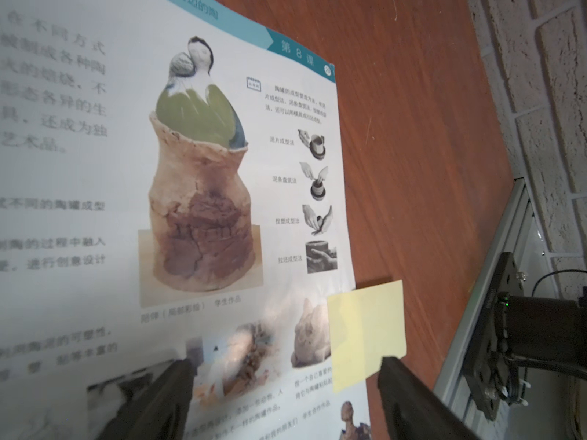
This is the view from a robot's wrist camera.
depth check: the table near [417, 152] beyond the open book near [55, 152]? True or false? True.
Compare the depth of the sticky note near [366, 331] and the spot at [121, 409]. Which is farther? The sticky note near [366, 331].
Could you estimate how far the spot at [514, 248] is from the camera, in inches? ~14.1 in.
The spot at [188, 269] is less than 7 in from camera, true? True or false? True.
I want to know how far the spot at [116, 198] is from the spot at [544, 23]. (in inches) ~21.2 in.
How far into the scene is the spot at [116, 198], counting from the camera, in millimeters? ~86 mm.
